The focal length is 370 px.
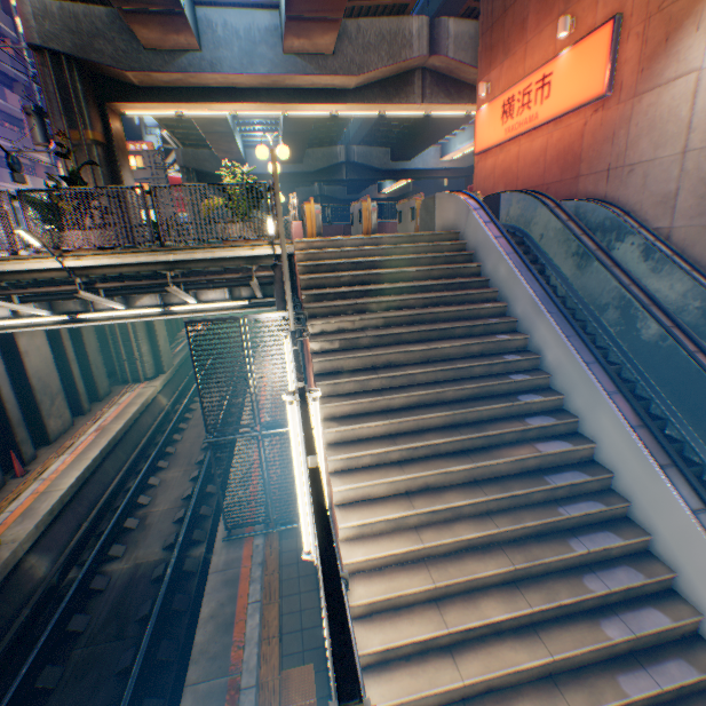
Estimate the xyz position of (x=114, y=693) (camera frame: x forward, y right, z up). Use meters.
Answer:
(6.42, -4.20, -6.02)

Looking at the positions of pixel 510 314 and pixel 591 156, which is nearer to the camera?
pixel 510 314

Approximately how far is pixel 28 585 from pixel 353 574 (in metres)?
8.69

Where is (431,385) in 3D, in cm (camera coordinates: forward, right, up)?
(610, 132, -54)

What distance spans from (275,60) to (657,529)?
64.1ft

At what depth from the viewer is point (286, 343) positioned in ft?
19.1

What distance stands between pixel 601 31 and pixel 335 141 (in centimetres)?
2966

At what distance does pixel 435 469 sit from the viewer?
16.6 feet

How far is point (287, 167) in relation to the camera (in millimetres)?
36462

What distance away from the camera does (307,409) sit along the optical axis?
9.36ft

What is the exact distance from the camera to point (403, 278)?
25.8 feet

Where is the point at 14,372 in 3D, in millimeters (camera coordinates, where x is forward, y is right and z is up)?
(11892, -10951, -634)

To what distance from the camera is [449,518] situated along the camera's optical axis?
486cm

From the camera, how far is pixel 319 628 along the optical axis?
239 inches

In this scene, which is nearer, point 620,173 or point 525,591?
point 525,591

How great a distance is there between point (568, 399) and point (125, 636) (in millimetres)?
9635

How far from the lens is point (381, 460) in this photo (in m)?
5.26

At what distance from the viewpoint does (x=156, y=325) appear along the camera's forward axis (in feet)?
61.8

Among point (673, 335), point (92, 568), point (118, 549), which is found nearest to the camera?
point (673, 335)

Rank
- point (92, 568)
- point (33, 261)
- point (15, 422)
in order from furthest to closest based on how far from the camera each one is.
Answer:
point (15, 422) > point (92, 568) > point (33, 261)

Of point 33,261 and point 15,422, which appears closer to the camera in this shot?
point 33,261

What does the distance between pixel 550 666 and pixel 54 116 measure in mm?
22453

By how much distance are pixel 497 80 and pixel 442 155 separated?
26.9 metres
